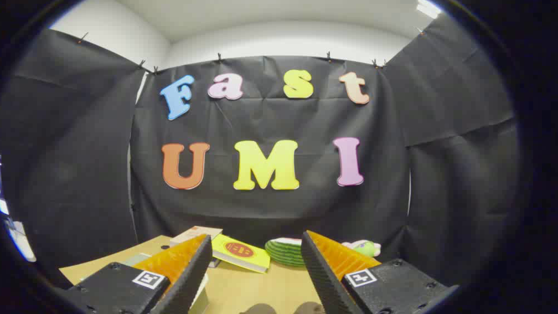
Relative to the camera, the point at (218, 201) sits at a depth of 0.963 meters.
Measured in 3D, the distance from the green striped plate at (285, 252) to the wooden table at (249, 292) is 0.247 meters.
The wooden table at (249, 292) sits 0.431 meters from the camera.
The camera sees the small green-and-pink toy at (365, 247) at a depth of 0.576 meters.
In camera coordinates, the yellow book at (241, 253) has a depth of 0.637 meters.
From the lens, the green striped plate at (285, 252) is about 0.636 meters away.
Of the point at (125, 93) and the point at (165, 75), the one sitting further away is the point at (165, 75).
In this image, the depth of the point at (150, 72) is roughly 1.114 meters.
